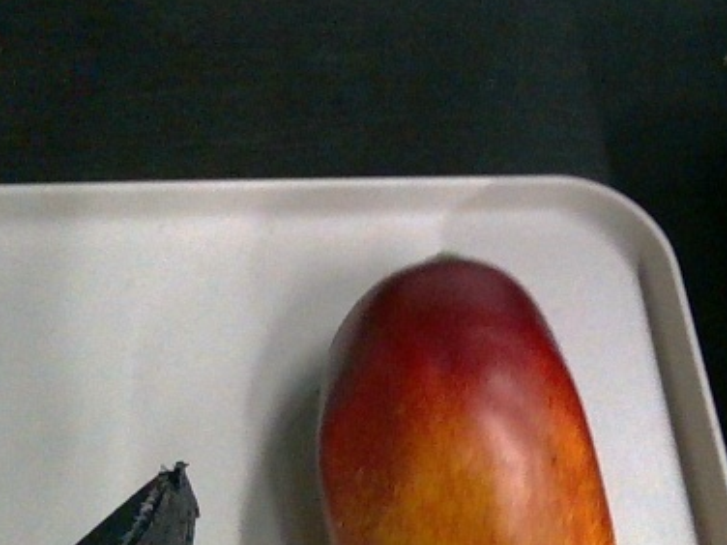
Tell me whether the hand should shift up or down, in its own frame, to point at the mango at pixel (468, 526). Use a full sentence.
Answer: For pointing at the mango at pixel (468, 526), the required vertical shift in gripper coordinates is down.
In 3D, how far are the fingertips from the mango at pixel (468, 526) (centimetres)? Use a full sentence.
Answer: From the fingertips, the distance to the mango at pixel (468, 526) comes to 4.4 cm.
